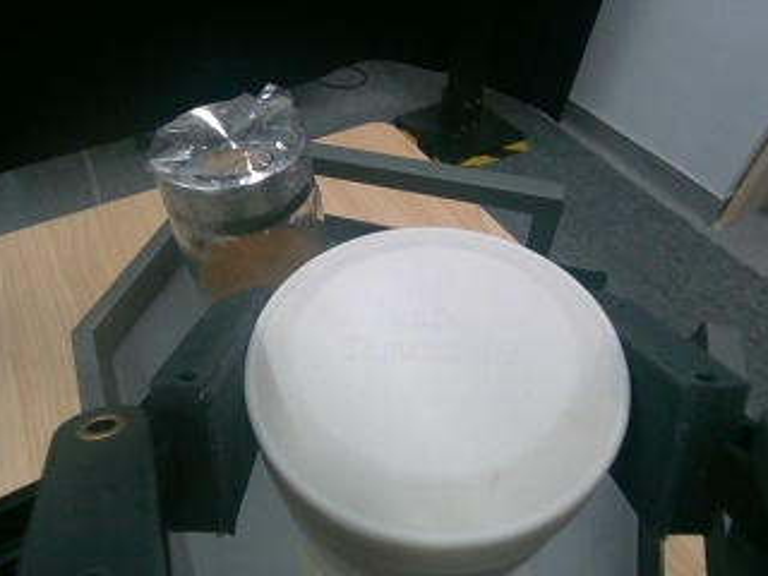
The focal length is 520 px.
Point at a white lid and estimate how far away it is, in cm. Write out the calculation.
Pixel: (440, 375)
Opposite edges: (246, 386), (627, 386)
Span in the image = 627 - 246 = 381 px
Real span ~ 5.3 cm
Distance from the camera = focal length * real span / span in the image = 520 * 5.3 / 381 = 7.2 cm
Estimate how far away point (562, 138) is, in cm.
177.7
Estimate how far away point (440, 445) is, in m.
0.065
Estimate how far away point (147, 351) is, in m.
0.288
